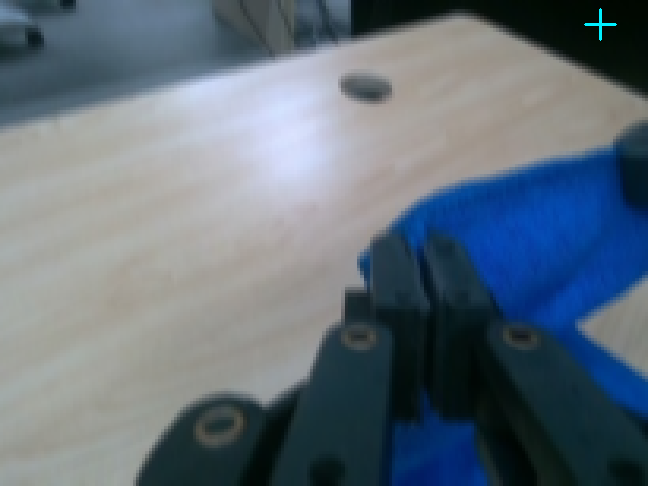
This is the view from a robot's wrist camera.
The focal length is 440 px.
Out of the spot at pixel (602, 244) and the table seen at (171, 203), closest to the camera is the spot at pixel (602, 244).
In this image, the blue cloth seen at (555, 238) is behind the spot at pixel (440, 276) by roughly 35 mm.
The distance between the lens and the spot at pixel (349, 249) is 267 mm.
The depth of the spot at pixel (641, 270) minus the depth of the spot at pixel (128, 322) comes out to -84 mm.
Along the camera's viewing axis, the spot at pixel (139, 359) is 216 mm out.
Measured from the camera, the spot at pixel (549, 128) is 375 mm away.
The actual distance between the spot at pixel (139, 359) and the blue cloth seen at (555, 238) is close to 189 mm.
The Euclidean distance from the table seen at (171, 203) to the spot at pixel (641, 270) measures 255 mm.
